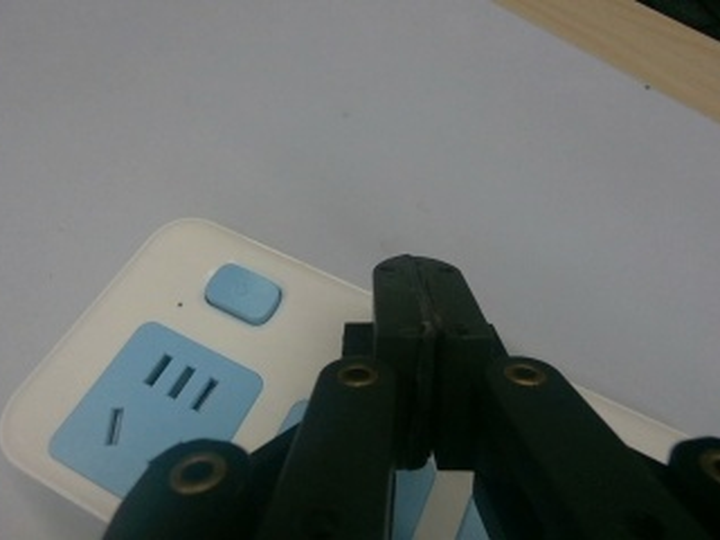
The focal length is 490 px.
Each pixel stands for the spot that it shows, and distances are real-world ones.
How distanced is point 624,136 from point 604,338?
9.5 cm

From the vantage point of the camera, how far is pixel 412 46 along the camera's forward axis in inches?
8.74

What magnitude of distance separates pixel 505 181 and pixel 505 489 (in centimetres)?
13.7

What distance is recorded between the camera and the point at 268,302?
0.119 meters

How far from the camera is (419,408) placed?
81 mm

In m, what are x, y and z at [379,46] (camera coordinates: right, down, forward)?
(0.009, -0.101, 0.221)

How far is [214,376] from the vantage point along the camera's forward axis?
0.111 metres

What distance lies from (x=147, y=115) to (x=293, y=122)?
5.7 cm

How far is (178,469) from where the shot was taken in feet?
0.189

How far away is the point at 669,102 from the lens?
209 mm

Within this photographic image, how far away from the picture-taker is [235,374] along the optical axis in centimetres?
11.1

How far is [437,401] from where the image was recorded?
8.0 centimetres

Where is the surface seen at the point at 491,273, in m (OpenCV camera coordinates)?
(0.044, 0.001, 0.161)

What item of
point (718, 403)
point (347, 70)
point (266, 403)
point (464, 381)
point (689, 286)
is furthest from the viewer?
point (347, 70)

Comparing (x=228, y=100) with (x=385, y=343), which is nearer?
(x=385, y=343)

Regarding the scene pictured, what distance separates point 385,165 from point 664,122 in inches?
4.81

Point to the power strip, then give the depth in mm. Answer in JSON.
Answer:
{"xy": [190, 381], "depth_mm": 110}

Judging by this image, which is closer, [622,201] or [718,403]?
[718,403]
